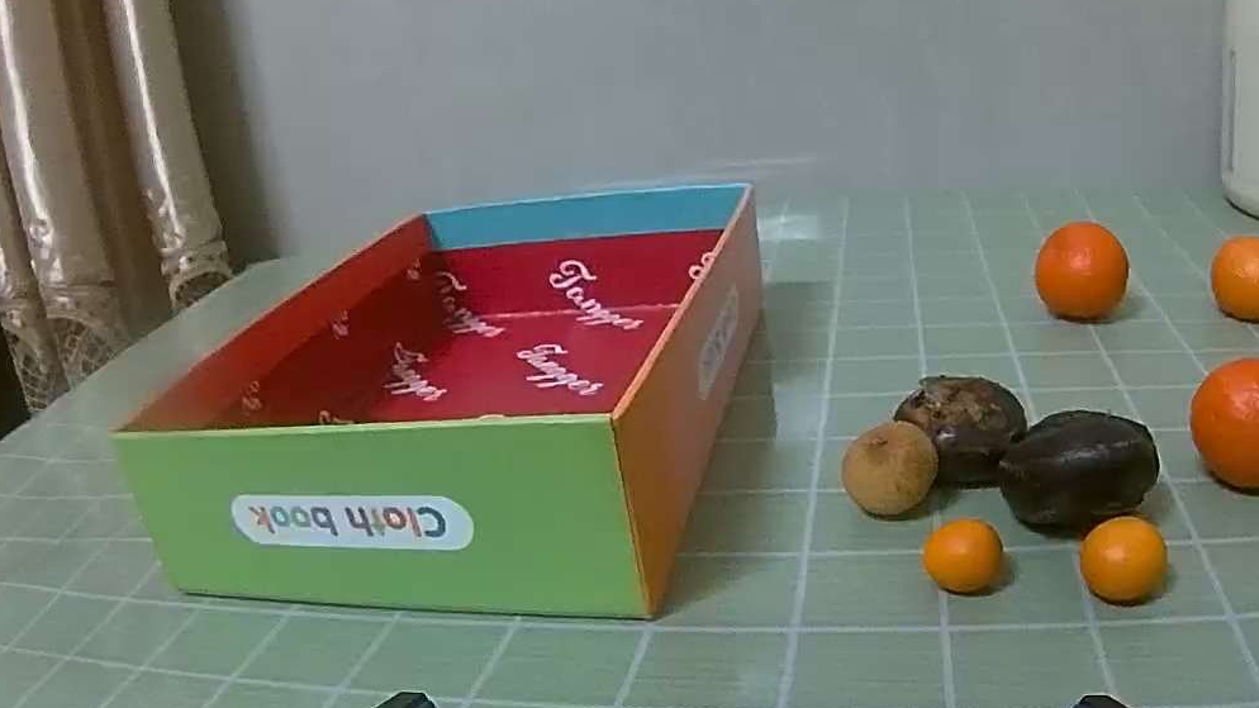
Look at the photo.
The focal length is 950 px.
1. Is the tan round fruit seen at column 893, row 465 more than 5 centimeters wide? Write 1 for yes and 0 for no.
0
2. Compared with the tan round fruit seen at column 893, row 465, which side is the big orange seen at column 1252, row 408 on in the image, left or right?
Right
